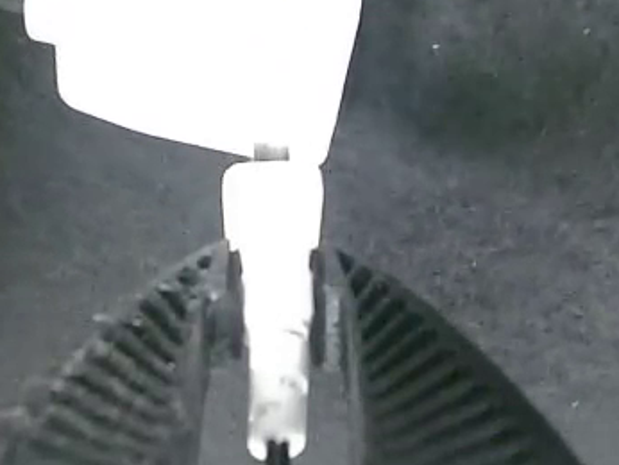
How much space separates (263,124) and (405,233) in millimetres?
53

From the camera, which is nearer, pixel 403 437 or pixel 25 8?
pixel 403 437

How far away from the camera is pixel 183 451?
98 mm

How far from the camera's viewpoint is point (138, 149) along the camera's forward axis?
0.553 feet

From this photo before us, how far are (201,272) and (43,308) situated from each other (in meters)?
0.101

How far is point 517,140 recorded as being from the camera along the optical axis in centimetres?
15.6

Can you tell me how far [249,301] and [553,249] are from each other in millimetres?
80

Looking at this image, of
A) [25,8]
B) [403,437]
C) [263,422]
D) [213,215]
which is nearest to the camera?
[403,437]

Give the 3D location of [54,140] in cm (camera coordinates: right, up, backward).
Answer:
(-5.3, 1.9, -17.0)

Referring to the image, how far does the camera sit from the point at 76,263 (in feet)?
0.638

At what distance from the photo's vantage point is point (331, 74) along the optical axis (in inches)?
5.21

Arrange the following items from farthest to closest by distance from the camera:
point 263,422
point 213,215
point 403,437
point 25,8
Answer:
point 213,215 → point 25,8 → point 263,422 → point 403,437

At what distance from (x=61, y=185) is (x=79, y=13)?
0.179 feet

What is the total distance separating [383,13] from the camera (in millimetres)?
141

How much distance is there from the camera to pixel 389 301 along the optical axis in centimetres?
11.4

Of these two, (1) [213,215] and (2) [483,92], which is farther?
(1) [213,215]

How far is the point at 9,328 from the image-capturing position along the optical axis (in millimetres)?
214

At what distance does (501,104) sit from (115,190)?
8.4cm

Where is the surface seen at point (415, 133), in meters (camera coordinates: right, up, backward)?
(0.021, 0.019, -0.158)

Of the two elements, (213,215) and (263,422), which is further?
(213,215)

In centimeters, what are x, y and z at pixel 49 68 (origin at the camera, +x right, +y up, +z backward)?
(-5.1, 3.2, -15.8)

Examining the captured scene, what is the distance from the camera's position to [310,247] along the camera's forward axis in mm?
129

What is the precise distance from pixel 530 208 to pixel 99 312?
0.354 feet
